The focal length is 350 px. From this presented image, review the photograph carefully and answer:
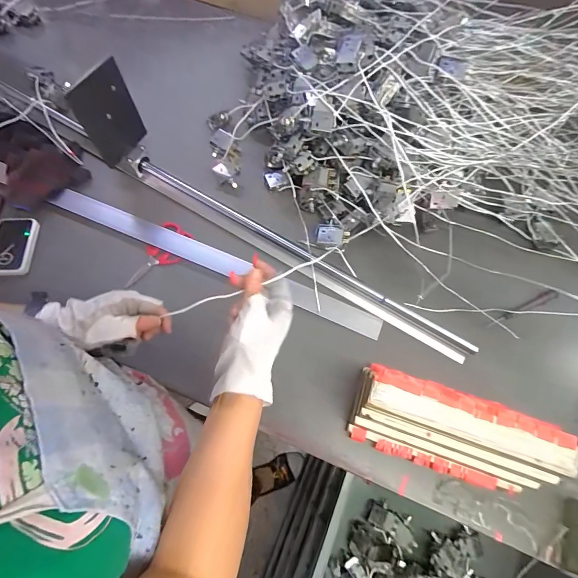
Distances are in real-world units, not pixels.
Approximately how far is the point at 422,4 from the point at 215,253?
586 millimetres

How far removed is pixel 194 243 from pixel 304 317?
0.762 feet

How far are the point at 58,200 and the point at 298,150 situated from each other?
0.443 meters

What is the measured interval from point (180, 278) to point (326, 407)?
0.321 metres

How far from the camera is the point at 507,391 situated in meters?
0.556

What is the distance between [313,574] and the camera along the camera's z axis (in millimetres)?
610

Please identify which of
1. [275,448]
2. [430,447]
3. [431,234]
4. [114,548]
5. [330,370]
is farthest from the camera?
[275,448]

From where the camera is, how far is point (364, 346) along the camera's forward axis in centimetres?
56.9

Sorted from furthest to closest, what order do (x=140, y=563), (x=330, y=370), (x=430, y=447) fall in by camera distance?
(x=330, y=370), (x=430, y=447), (x=140, y=563)

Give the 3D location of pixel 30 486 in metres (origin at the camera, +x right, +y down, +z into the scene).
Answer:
(-0.151, 0.115, 0.205)

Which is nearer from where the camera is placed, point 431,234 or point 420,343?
point 420,343

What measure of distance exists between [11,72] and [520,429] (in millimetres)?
1090

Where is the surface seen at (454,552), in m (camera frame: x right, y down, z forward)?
(0.305, 0.483, 0.648)

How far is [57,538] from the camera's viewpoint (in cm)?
20.2

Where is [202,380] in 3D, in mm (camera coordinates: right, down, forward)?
(-135, 143, 550)

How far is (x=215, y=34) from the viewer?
2.727 feet

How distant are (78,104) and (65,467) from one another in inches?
19.78

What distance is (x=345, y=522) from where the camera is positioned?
67.8 cm

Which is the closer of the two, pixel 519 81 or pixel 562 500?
pixel 562 500

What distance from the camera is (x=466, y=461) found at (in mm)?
473

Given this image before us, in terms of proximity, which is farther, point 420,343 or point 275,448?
point 275,448

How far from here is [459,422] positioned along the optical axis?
419mm

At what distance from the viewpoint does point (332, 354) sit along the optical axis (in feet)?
1.841
